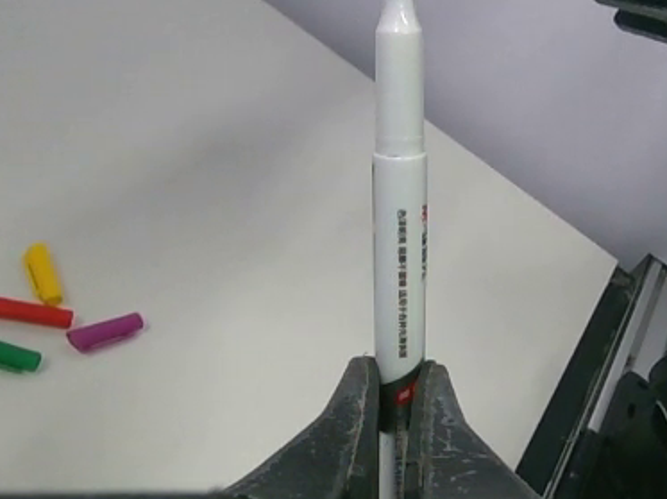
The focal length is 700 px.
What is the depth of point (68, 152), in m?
0.489
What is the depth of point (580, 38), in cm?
65.7
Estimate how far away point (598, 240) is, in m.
0.761
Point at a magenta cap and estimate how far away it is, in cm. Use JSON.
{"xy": [92, 337], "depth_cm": 39.9}
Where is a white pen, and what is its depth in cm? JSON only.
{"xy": [397, 158], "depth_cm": 12.2}
